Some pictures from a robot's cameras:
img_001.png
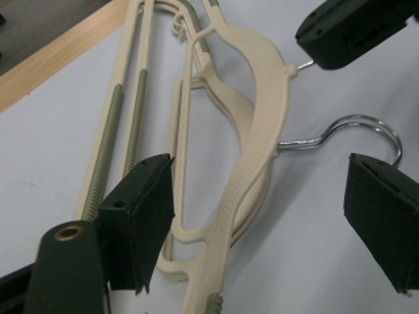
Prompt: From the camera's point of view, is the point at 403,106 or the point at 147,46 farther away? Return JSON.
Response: {"estimate": "point at 147,46"}

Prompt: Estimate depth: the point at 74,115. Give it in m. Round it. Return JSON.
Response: {"estimate_m": 0.25}

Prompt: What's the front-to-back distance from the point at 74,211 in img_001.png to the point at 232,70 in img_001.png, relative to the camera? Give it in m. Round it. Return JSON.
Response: {"estimate_m": 0.04}

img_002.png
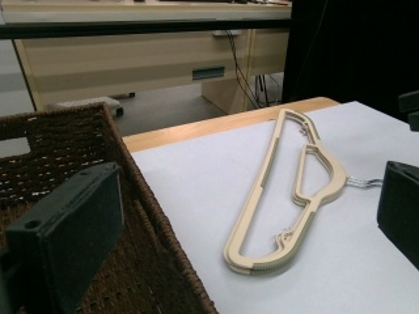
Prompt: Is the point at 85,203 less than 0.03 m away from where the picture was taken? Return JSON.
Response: {"estimate": false}

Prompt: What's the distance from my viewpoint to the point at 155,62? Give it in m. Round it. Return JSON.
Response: {"estimate_m": 1.51}

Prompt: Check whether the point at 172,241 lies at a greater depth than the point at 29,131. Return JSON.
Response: {"estimate": false}

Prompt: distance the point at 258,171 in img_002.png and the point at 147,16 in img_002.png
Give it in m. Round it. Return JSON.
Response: {"estimate_m": 1.20}

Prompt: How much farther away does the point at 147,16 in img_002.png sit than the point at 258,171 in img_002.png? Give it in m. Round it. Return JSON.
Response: {"estimate_m": 0.91}

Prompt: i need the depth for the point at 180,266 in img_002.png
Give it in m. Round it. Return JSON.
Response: {"estimate_m": 0.16}

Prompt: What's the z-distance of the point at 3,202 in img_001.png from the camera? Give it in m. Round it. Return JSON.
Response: {"estimate_m": 0.22}

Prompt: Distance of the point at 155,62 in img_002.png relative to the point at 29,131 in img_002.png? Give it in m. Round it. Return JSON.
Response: {"estimate_m": 1.27}

